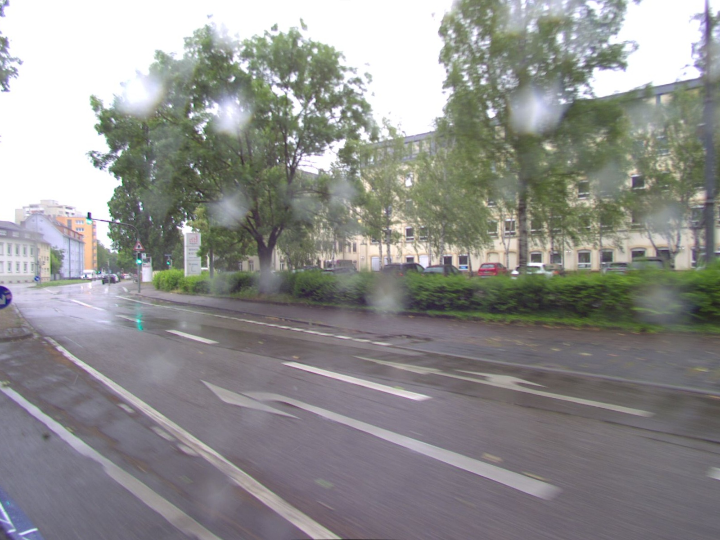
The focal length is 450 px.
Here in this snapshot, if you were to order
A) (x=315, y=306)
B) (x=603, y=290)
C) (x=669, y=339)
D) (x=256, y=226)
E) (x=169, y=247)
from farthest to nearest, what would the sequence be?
(x=169, y=247), (x=256, y=226), (x=315, y=306), (x=603, y=290), (x=669, y=339)

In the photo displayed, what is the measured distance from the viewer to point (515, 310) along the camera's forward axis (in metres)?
13.3

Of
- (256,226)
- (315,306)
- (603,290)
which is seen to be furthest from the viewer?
(256,226)

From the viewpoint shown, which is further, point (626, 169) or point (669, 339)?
point (626, 169)

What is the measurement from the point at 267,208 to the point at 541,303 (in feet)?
55.2

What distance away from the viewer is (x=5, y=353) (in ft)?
29.4

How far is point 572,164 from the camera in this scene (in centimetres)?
1368

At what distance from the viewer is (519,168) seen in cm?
1518

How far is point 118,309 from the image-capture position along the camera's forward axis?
20.6 meters

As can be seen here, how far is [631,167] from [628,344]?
536cm

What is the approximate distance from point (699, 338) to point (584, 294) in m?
2.74

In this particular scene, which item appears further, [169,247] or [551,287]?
[169,247]

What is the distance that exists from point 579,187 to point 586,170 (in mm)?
509

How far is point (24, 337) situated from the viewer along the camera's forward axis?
10.8 meters

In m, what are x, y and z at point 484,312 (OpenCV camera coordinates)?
(3.84, 1.28, 14.02)

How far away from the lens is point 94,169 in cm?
1738

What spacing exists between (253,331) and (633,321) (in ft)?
32.8

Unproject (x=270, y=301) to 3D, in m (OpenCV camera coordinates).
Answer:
(-4.27, 1.44, 21.23)

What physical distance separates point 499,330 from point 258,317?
9.45 m

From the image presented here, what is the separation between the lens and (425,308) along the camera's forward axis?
1547 centimetres

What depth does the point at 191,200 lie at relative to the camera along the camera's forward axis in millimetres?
19825

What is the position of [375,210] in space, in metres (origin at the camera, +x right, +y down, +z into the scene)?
(1.06, -3.92, 30.52)

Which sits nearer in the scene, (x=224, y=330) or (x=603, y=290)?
(x=603, y=290)
